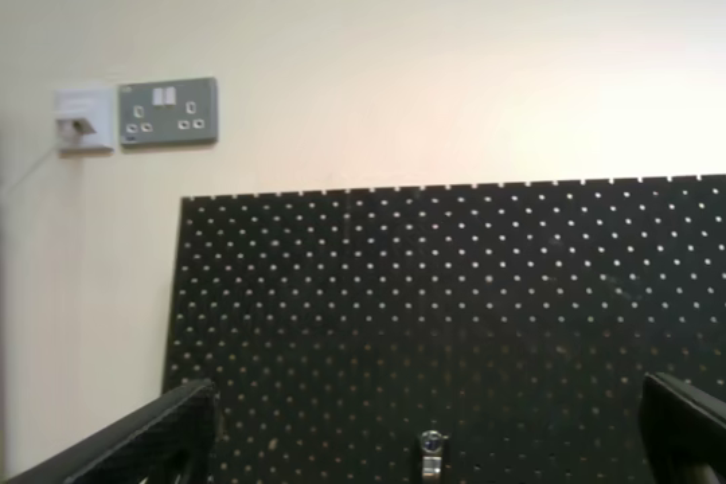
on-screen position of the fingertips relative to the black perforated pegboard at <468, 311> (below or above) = below
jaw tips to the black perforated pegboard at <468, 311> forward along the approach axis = 10.2 inches
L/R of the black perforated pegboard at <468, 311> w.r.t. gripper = right
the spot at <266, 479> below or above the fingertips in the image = below
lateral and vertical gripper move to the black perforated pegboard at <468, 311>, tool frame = right by 1.1 inches, down by 6.3 inches
